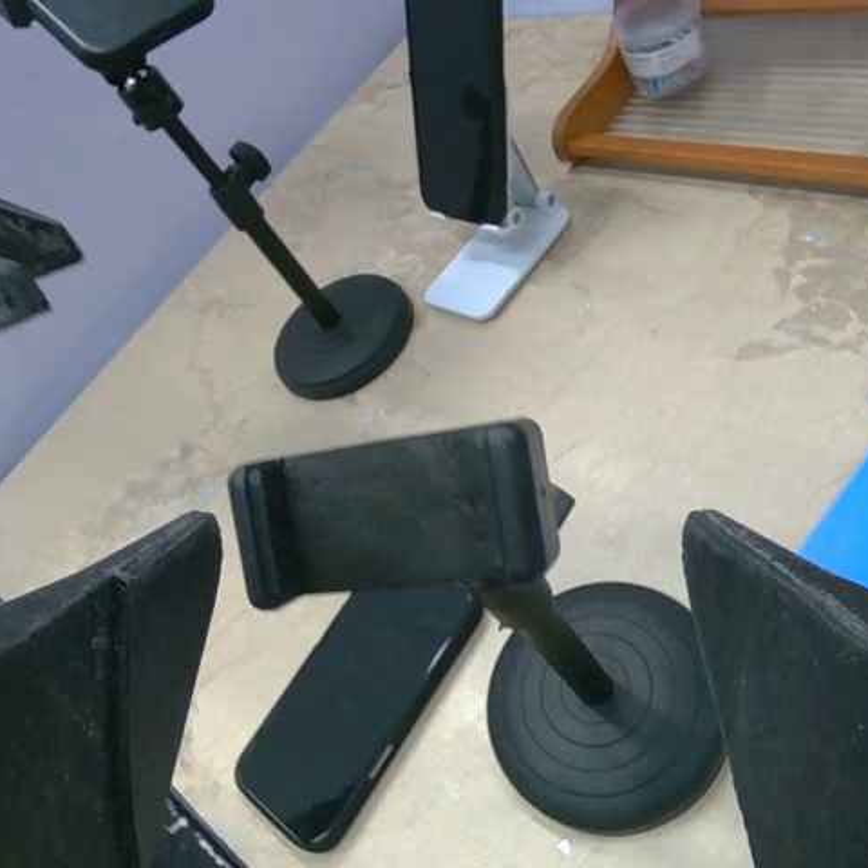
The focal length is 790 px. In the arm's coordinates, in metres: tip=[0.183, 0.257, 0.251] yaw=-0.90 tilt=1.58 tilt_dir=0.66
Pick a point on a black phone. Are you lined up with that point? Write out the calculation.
Black phone: at (313, 760)
Where the gripper would land if lowered straight down: (507, 596)
Error right in the picture ≈ -0.179 m
Error up in the picture ≈ 0.046 m (measured parallel to the ground, though from here the point appears below the landing spot)
Picture right, in the arm's axes = (cos(yaw), sin(yaw)) = (cos(-0.90), sin(-0.90)) = (0.622, -0.783)
Picture up, in the arm's axes = (-sin(yaw), cos(yaw)) = (0.783, 0.622)
Move = error right × picture right + error up × picture up = -0.179 × (0.622, -0.783) + 0.046 × (0.783, 0.622) = (-0.075, 0.169) m
New position = tip + move = (0.183, 0.257) + (-0.075, 0.169) = (0.108, 0.426) m
Distance to move = √((-0.075)² + 0.169²) = 0.185 m
Lined up (within 0.02 m)? 0.185 ≥ 0.02, so no
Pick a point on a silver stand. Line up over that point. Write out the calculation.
Silver stand: at (505, 248)
Where the gripper would land if lowered straight down: (507, 596)
Error right in the picture ≈ -0.056 m
Error up in the picture ≈ 0.384 m
Picture right, in the arm's axes = (cos(yaw), sin(yaw)) = (cos(-0.90), sin(-0.90)) = (0.622, -0.783)
Picture up, in the arm's axes = (-sin(yaw), cos(yaw)) = (0.783, 0.622)
Move = error right × picture right + error up × picture up = -0.056 × (0.622, -0.783) + 0.384 × (0.783, 0.622) = (0.266, 0.283) m
New position = tip + move = (0.183, 0.257) + (0.266, 0.283) = (0.449, 0.540) m
Distance to move = √(0.266² + 0.283²) = 0.388 m
Lined up before moving (within 0.02 m)? 0.388 ≥ 0.02, so no
